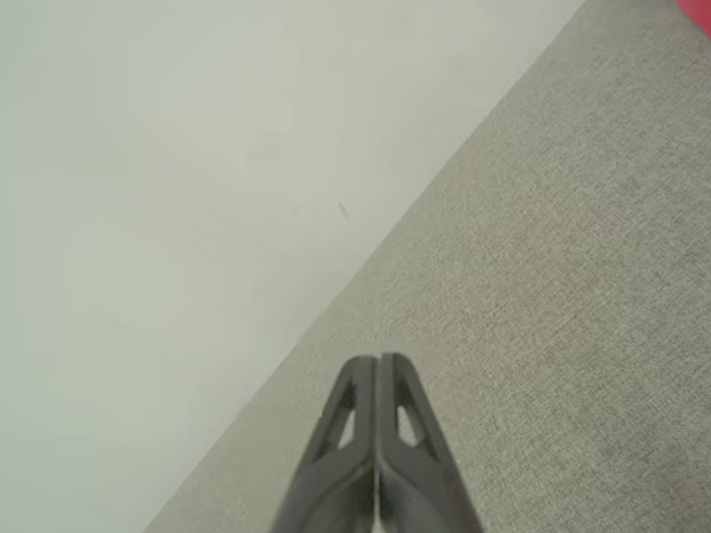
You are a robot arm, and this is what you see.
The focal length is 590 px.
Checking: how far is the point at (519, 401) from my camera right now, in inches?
Depth: 8.9 in.
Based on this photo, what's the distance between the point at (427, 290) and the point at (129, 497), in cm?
The distance is about 63.5 cm.
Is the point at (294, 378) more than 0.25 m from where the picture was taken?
yes
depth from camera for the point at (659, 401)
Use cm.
I'd estimate 17.5 cm.
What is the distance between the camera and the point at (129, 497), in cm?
About 78.7 cm from the camera.
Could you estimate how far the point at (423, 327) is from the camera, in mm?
Somewhere near 340 mm.
